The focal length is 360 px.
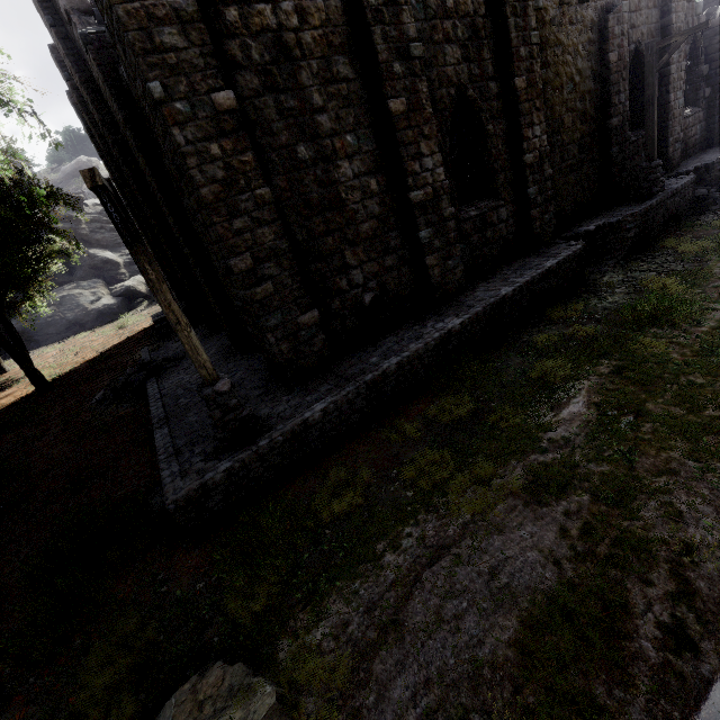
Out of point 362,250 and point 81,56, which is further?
point 81,56

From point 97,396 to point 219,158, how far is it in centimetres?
1118

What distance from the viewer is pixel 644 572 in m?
3.63

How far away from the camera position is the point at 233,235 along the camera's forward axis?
709 cm

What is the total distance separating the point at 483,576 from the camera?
160 inches

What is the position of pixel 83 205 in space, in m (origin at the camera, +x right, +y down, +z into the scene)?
(-24.37, -13.65, 31.77)

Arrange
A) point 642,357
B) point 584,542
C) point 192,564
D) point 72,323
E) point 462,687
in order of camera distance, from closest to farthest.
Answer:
point 462,687, point 584,542, point 192,564, point 642,357, point 72,323

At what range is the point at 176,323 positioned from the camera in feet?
20.3

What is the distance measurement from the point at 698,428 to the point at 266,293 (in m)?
7.56

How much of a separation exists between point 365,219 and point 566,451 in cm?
663

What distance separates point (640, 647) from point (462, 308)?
7.47m

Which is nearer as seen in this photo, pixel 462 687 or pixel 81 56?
pixel 462 687

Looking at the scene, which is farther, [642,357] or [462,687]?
[642,357]

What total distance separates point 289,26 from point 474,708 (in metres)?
10.6

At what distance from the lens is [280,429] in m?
6.77

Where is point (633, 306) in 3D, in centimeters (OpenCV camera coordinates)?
(638, -125, 839)

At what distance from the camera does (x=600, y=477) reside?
15.7 feet

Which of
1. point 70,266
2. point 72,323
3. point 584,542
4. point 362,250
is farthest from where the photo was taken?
point 70,266

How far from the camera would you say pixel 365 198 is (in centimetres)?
872

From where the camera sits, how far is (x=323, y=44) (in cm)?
750

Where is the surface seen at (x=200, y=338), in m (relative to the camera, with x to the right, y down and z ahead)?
(-7.34, -1.01, 16.61)

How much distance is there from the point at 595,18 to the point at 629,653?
1741cm

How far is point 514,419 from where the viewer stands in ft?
20.7
